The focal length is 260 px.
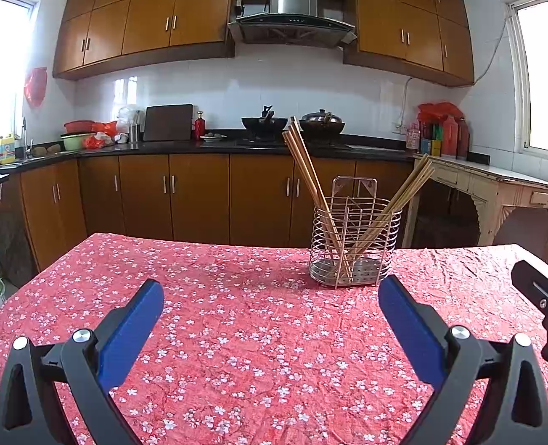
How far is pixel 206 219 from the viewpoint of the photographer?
5.128 feet

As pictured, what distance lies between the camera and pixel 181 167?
56.95 inches

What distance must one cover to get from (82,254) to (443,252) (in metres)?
0.796

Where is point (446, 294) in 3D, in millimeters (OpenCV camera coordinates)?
(300, 131, 368)

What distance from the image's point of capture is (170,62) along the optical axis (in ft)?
5.606

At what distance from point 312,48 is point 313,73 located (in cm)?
21.5

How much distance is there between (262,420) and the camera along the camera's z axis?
18.5 cm

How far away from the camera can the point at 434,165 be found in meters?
1.183

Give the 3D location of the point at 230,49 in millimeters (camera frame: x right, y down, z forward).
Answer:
(-316, -1255, 1568)

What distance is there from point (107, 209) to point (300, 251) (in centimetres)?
157.0

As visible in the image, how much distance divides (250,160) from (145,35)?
1.232 metres

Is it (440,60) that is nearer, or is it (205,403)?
(205,403)

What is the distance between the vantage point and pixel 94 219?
1558 mm

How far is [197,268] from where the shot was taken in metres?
0.440

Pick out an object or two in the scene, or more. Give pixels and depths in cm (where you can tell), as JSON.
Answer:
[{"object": "wire utensil holder", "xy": [350, 240]}, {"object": "red flowered cloth", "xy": [252, 352], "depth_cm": 26.9}, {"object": "cream side table", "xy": [496, 184]}, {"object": "kitchen counter", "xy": [197, 146], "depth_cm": 146.3}]

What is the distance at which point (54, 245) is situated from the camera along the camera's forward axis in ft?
3.964

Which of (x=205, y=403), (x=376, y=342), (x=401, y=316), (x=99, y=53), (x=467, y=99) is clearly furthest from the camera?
(x=467, y=99)
